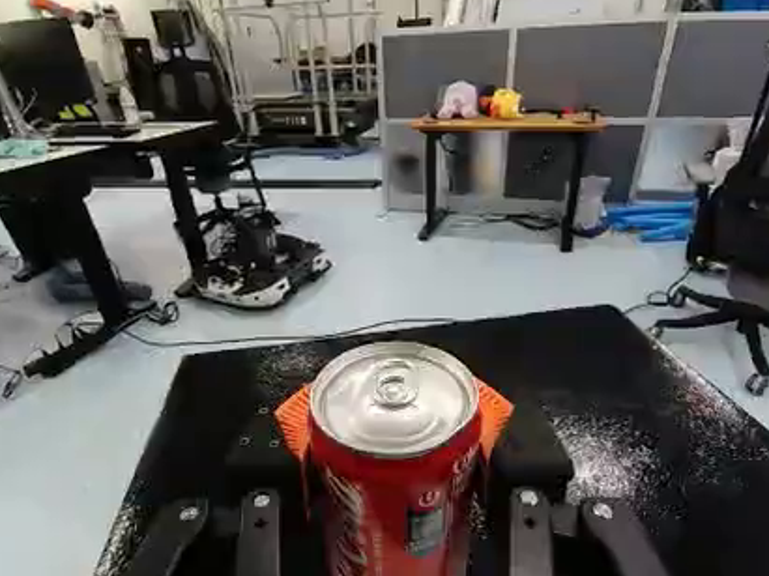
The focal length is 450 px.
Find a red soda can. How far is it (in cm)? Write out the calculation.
Position in the image: (397, 504)
Edges: (326, 489), (470, 489)
Apparent size = 470 - 326 = 144 px
Actual size ≈ 4.6 cm
Depth = focal length · actual size / apparent size = 450 · 4.6 / 144 = 14.4 cm
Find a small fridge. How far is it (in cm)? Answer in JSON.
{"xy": [693, 475], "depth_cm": 30.3}
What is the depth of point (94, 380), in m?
1.734
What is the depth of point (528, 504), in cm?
12.3
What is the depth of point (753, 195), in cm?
148.8
